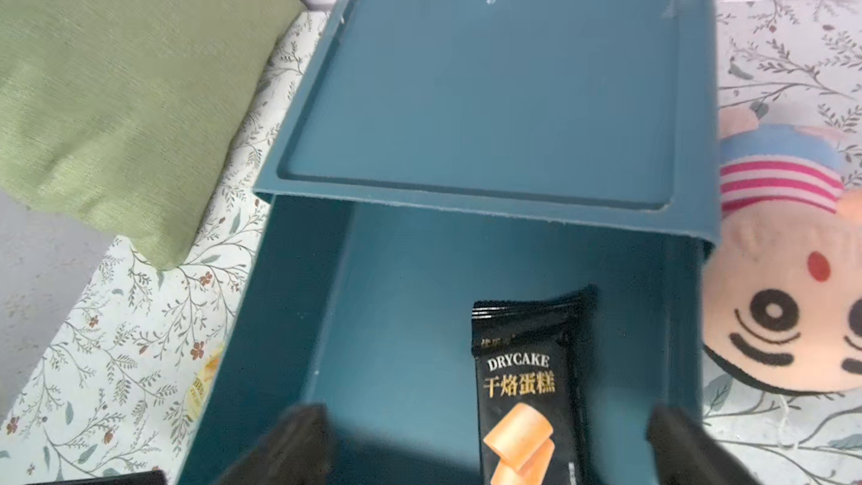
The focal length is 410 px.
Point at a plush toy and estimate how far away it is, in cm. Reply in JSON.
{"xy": [809, 310], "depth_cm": 21.8}
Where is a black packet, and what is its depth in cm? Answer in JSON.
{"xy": [523, 367], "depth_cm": 17.6}
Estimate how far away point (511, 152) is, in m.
0.158
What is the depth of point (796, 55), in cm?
37.8
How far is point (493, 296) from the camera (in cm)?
20.4
